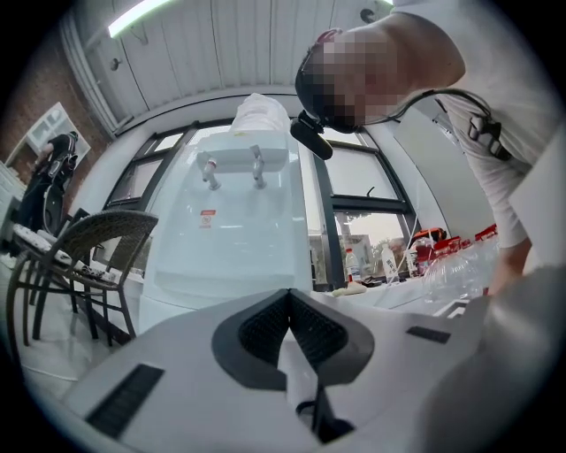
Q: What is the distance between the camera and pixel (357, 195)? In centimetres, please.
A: 108.2 centimetres
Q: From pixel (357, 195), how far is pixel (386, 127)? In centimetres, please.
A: 113.3 centimetres
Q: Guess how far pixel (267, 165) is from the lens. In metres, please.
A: 0.315 metres
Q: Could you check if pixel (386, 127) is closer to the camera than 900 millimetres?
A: no
